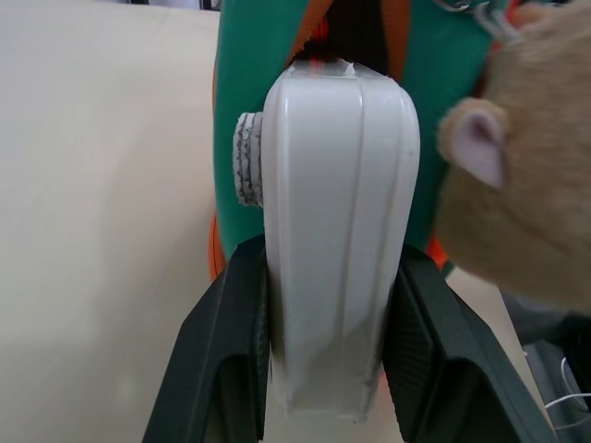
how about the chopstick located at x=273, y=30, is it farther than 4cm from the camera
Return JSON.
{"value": null}
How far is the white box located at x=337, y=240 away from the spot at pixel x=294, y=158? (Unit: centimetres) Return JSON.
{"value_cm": 1.6}
